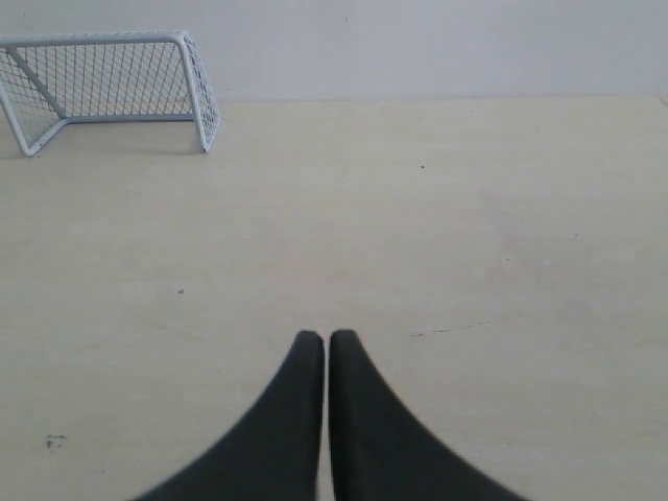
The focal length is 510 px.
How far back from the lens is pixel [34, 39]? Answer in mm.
Around 512 millimetres
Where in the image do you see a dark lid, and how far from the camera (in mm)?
I don't see the dark lid anywhere in the frame.
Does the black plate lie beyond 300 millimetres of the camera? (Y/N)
I can't spot any black plate.
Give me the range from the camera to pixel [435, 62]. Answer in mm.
Around 660 millimetres
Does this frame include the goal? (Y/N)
Y
